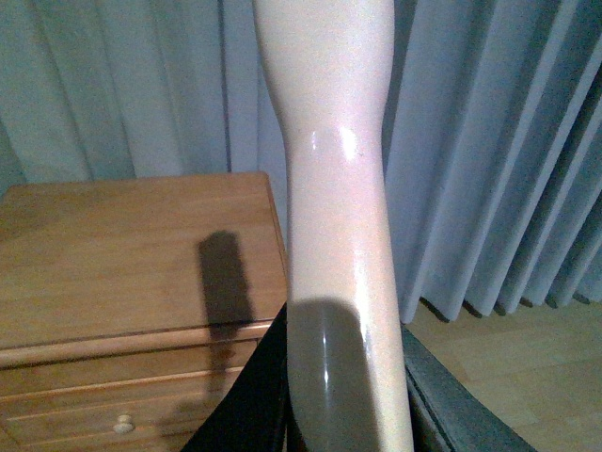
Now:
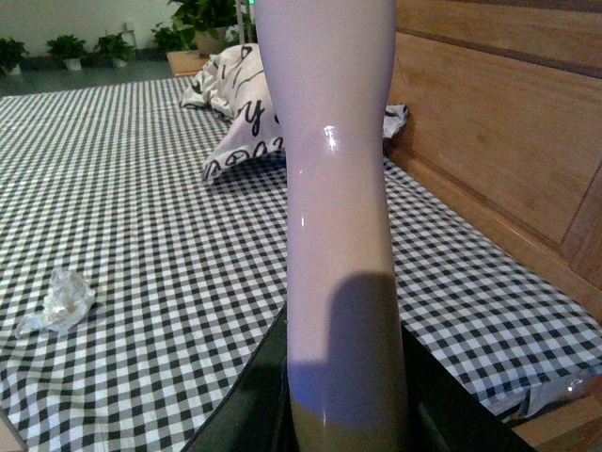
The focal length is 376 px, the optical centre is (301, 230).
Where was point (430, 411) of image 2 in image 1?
on the gripper
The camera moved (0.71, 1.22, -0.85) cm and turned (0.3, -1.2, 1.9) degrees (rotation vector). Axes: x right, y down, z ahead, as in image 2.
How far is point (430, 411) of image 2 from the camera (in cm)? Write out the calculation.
Same point in image 1: it moves with the camera, so can't triangulate
Estimated depth ≈ 7.0 cm
